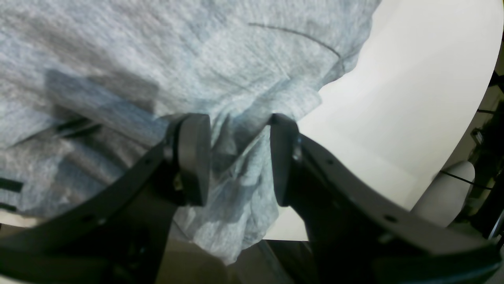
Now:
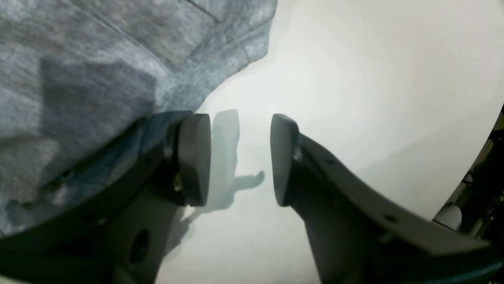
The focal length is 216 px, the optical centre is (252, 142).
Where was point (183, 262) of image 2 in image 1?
hidden
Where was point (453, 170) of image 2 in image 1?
[471, 96]
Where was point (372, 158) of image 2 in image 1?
[385, 75]
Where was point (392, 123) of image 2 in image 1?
[405, 30]
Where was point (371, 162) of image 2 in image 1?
[384, 79]
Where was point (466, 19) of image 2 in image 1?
out of view
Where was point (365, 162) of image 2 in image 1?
[377, 80]
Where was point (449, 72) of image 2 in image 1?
out of view
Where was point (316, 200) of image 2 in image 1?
on the gripper
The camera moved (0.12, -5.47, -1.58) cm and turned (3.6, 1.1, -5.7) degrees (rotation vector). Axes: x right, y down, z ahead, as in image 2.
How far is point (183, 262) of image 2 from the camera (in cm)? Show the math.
Same point in image 1: hidden, so can't triangulate
Depth by eye ≈ 18.3 cm
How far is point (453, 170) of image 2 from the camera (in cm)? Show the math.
Same point in image 1: (471, 96)
Lens distortion: small
Without the rotation = (471, 96) rotated by (-3.6, -1.1, 5.7) degrees = (464, 132)
Parallax in y = 132 − 170 = -38 px
Pixels from centre = 132 − 142 = -10 px
Depth = (focal length × move down − pixels from centre × move ahead) ÷ parallax = (216 × (-5.47) − (-10) × (-1.58)) ÷ (-38) = (-1181.52 − 15.8) ÷ (-38) = -1197.32 ÷ (-38) = 31.5 cm
